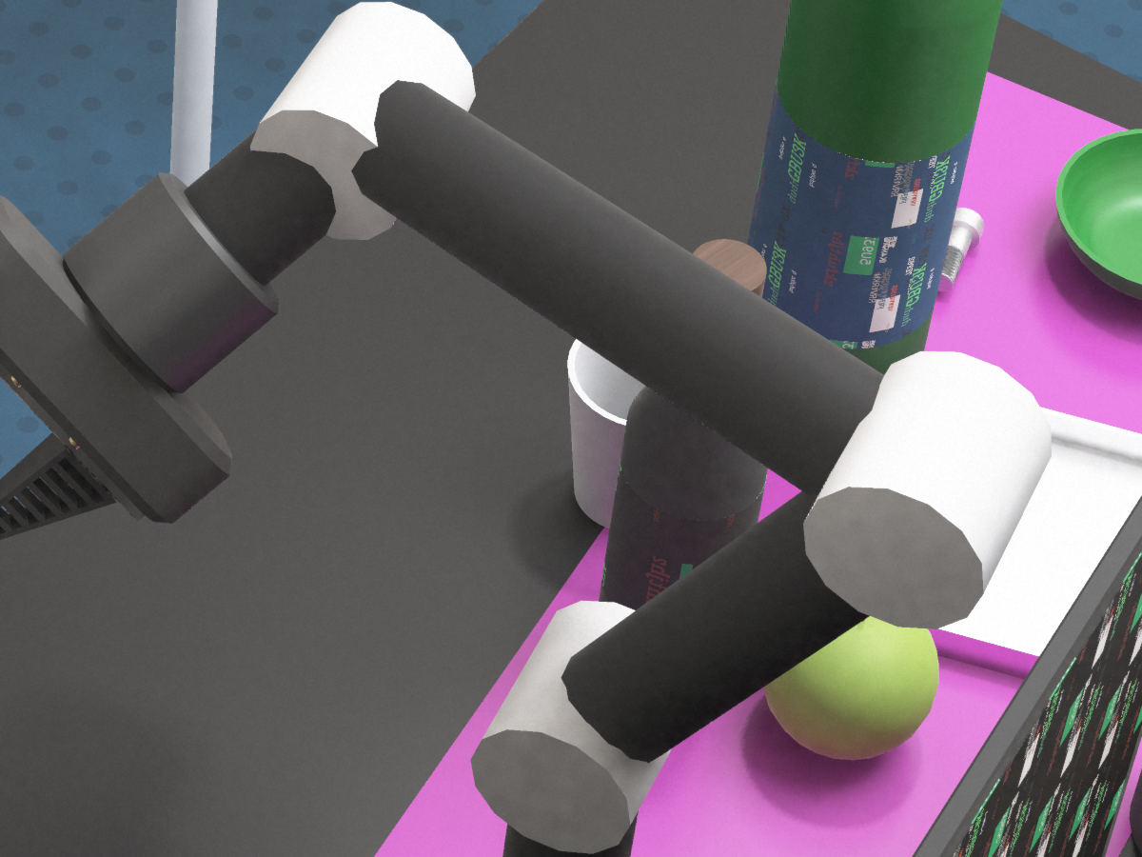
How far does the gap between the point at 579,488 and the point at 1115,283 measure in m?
0.283

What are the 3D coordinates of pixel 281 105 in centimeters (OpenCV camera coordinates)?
(-10.9, -12.1, 166.2)

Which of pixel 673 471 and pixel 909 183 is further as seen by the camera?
pixel 909 183

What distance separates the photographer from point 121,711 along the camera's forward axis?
183.7cm

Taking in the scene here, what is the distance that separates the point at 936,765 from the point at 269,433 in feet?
1.088

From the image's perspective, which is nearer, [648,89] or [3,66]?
[648,89]

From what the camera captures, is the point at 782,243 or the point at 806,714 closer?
the point at 806,714

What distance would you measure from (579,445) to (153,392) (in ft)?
0.899

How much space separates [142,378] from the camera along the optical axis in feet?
5.514

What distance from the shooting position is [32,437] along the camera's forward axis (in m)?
3.170

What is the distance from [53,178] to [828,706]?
1643 mm

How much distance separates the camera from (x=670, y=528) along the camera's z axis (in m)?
1.790

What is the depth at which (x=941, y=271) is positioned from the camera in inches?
77.55

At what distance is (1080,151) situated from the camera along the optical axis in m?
2.075

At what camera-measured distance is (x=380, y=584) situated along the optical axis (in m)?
1.898

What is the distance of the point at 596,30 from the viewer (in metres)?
2.148

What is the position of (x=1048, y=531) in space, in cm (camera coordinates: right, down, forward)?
(21.1, 4.6, 195.0)
